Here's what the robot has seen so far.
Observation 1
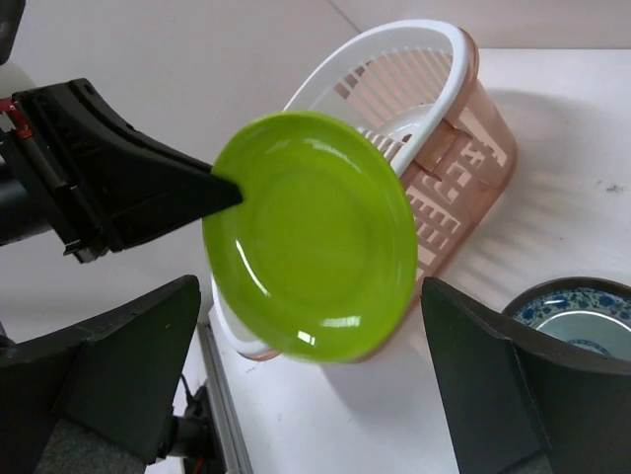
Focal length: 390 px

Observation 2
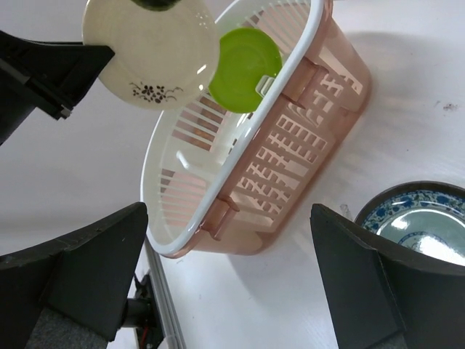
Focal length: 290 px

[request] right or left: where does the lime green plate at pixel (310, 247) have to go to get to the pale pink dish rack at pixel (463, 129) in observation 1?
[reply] right
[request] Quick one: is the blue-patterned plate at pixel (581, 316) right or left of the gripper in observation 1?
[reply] right
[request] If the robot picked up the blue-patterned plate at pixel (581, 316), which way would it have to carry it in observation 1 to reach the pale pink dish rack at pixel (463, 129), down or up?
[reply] up
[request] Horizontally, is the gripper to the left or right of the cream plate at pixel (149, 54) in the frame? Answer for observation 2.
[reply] right
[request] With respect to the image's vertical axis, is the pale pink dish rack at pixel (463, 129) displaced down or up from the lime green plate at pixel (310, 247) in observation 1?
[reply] up
